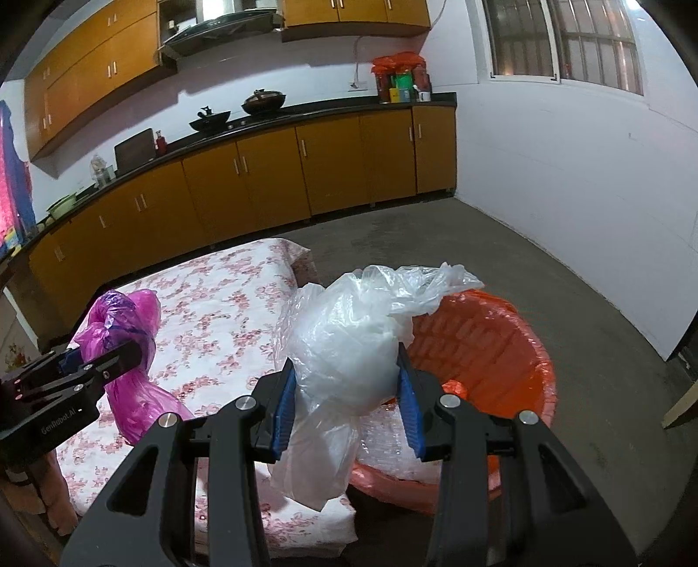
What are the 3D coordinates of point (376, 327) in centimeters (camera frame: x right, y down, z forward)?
(1.1, 1.8, 10.9)

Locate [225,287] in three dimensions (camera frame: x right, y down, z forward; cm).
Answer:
(-21.5, 0.7, 43.6)

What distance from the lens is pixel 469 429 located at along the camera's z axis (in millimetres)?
61

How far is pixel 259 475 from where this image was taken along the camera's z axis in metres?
0.18

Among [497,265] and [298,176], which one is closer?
[497,265]

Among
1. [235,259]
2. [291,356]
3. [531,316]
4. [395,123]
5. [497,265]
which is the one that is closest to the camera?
[291,356]

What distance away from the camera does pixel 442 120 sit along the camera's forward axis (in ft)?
5.31

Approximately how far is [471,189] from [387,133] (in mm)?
744

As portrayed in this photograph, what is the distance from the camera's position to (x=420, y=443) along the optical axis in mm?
63

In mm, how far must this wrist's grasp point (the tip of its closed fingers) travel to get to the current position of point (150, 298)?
158

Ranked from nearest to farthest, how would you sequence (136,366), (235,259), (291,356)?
(291,356) → (136,366) → (235,259)

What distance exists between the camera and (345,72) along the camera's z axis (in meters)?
1.72

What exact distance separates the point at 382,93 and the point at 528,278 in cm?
178.9

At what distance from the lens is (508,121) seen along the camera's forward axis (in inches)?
46.43

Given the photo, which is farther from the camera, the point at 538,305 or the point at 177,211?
the point at 177,211

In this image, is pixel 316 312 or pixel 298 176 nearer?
pixel 316 312

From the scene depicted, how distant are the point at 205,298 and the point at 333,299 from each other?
384mm

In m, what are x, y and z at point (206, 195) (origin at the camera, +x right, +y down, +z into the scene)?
(-0.924, -0.572, 1.503)

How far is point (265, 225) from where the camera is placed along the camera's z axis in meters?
1.75

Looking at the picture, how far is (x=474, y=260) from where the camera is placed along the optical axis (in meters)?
1.27

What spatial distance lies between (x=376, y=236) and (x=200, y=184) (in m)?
1.19

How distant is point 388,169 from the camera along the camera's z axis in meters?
1.75

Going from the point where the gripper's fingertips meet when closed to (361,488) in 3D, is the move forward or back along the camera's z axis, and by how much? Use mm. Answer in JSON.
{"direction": "forward", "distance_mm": 42}

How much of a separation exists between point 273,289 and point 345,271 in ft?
3.09

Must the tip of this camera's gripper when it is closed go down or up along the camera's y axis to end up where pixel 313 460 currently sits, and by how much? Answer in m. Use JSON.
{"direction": "down", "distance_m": 0.044}

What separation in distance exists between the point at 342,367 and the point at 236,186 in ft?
5.68

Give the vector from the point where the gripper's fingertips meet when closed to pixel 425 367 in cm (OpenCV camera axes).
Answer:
(12.7, 10.4, 29.1)
